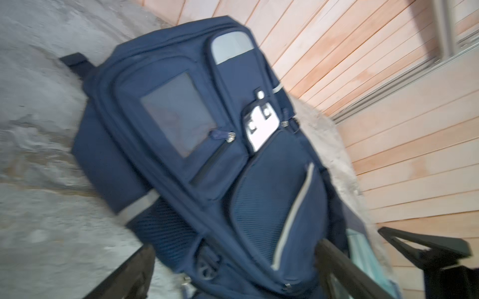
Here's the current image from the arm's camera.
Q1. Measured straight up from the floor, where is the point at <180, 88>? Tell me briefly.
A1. Measured up from the floor, the point at <180, 88> is at 79 mm.

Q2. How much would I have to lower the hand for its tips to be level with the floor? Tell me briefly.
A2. The tool tip's height over the floor is 141 mm.

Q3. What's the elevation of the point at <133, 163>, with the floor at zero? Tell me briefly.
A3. The point at <133, 163> is 60 mm above the floor.

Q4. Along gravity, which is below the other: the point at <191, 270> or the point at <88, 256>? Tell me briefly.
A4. The one that's lower is the point at <88, 256>.

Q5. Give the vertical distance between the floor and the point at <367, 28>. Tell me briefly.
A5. Measured up from the floor, the point at <367, 28> is at 244 mm.

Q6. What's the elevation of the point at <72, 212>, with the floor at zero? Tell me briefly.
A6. Relative to the floor, the height of the point at <72, 212> is 0 mm.

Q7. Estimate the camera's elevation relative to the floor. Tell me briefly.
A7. The camera is 229 mm above the floor.

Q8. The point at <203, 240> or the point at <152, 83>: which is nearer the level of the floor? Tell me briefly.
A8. The one that's lower is the point at <203, 240>.

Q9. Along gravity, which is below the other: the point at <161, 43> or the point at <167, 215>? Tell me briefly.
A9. The one that's lower is the point at <167, 215>.

